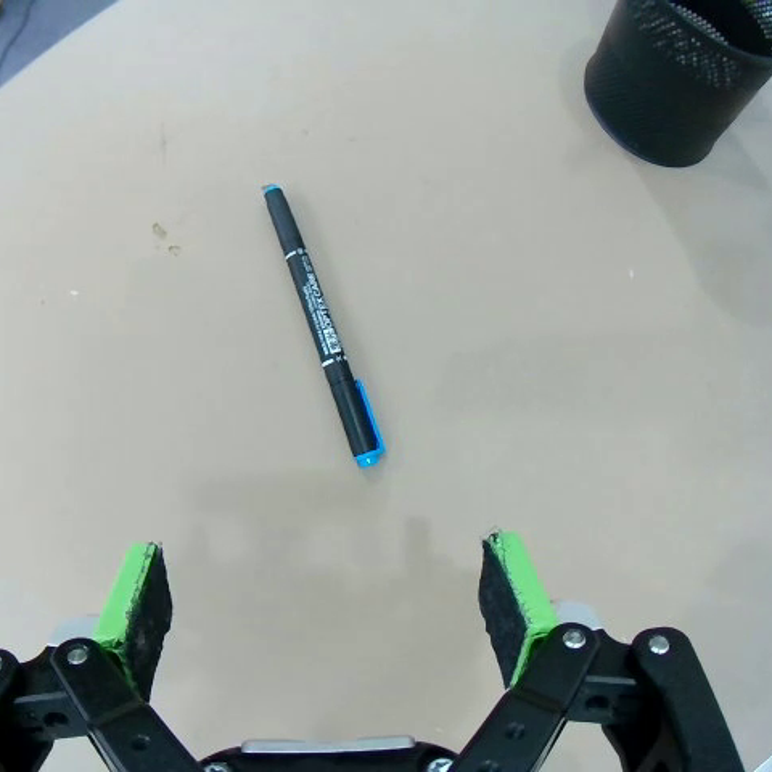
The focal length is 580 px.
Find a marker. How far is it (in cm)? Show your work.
Position in the image: (322, 327)
Edge pixels: (276, 184), (373, 466)
Span in the image = √((373 - 276)² + (466 - 184)²) = 298 px
Physical span ≈ 13.3 cm
Distance from the camera = focal length × physical span / span in the image = 580 × 13.3 / 298 = 25.9 cm
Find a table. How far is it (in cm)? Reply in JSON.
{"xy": [34, 404], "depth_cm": 27.3}
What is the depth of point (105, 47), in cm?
29.3
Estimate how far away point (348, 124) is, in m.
0.264
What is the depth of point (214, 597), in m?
0.249
